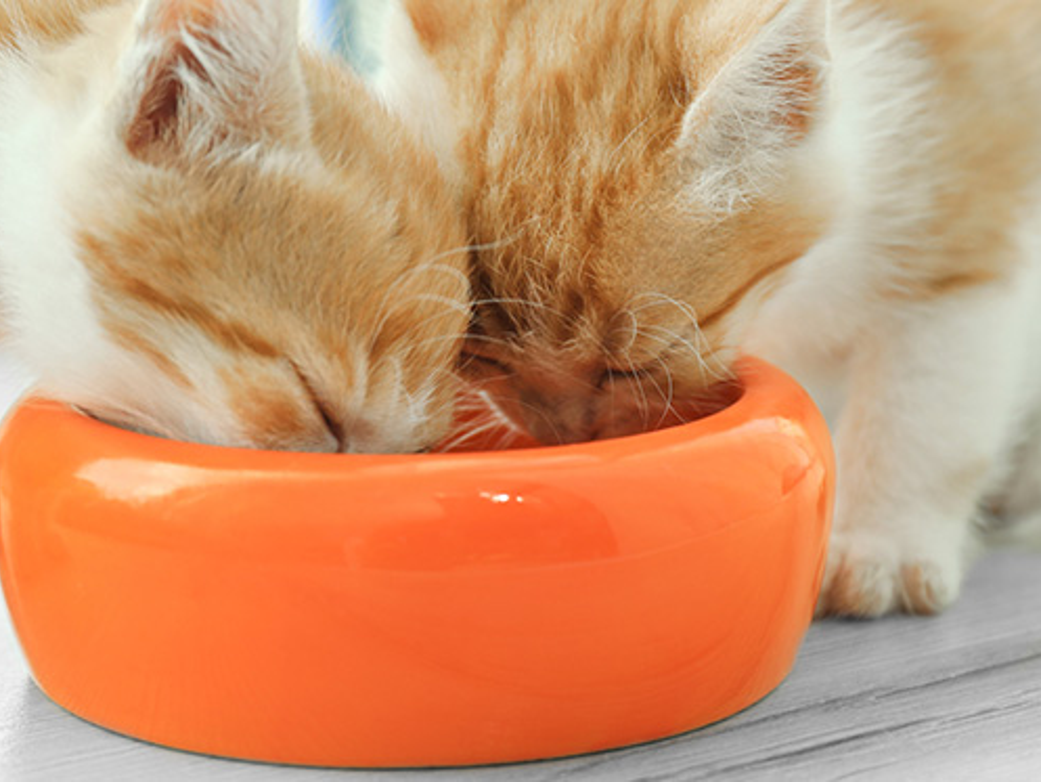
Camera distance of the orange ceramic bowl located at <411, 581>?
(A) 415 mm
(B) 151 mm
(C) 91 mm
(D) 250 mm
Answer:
(A)
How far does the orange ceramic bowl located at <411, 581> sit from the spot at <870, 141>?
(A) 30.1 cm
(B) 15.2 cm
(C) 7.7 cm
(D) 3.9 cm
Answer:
(B)
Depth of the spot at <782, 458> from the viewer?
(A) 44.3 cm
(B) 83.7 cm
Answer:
(A)
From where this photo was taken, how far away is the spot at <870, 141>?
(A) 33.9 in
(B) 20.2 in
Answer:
(B)
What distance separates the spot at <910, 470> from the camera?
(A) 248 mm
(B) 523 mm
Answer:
(B)
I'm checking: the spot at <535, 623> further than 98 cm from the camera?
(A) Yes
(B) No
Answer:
(B)
